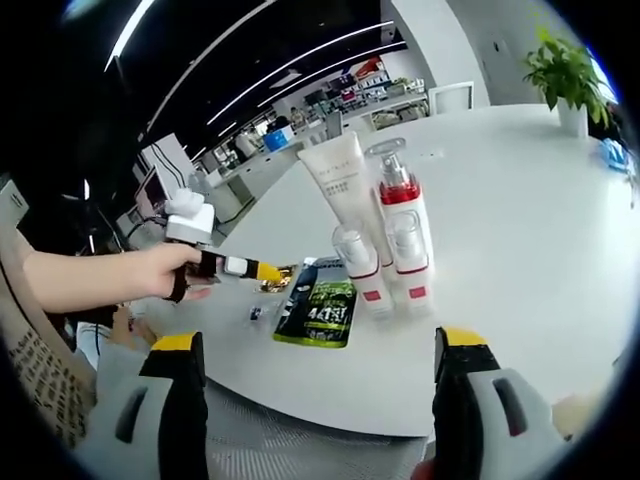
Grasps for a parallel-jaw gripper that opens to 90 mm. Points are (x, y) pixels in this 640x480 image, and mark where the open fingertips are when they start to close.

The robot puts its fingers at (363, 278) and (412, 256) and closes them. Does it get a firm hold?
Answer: No

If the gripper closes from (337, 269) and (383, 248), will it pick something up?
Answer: Yes

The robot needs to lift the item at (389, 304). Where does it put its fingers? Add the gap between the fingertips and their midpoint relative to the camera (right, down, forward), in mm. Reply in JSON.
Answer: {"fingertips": [[334, 266], [385, 248]], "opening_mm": 49, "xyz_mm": [37, 16, 185]}

